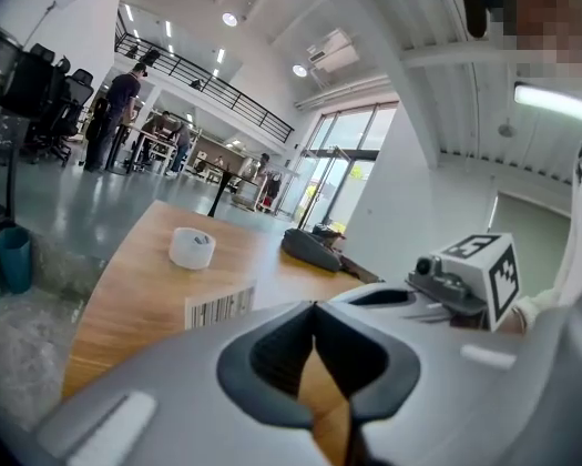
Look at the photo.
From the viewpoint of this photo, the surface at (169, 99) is 4.24 metres away.
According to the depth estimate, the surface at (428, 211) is 2.27 metres from the camera.
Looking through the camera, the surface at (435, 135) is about 1.73 metres away.
